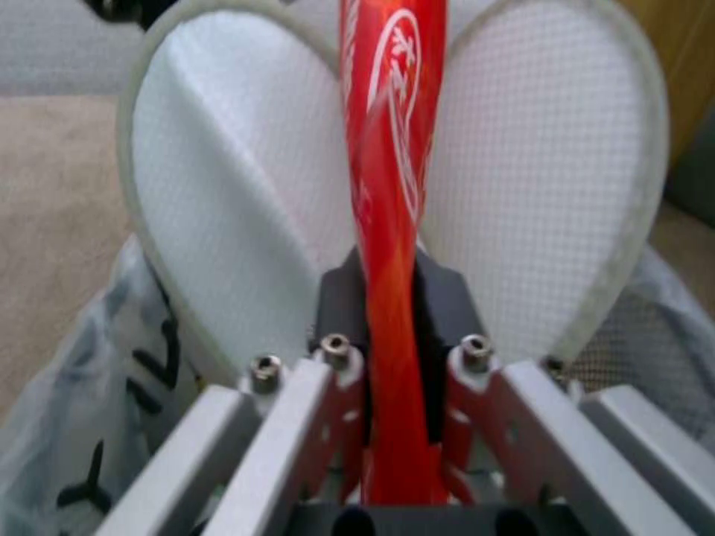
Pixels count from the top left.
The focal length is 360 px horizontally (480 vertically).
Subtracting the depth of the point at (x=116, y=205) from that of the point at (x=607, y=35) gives -52.7 centimeters.
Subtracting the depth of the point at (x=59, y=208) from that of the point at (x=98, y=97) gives 26.1 centimeters.
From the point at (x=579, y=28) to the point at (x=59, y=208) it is 79.9 centimeters.
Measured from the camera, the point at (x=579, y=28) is 13.7 centimeters away.
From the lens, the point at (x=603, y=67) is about 13.4 centimeters away.
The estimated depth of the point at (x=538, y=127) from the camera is 14.6 centimeters.
